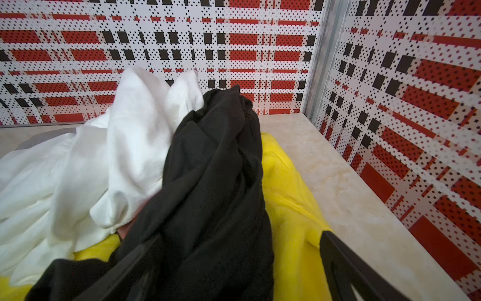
Report the horizontal and vertical correction that brings the gripper in line with the white cloth at pixel (77, 184). A rough figure will do.
11 cm left and 1 cm up

Checking: how far is the white cloth at pixel (77, 184) from my camera right now? A rough figure will do.
about 12 cm

